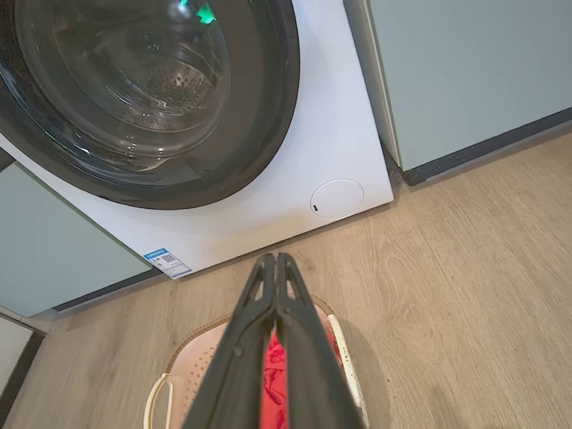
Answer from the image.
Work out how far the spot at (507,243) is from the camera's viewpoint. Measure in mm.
526 mm
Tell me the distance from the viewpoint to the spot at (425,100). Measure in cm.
52.0 cm
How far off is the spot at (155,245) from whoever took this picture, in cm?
69.5 cm
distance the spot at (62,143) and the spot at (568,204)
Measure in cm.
89.1 cm
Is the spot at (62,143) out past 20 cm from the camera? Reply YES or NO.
YES
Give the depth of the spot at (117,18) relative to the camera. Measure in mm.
388 mm
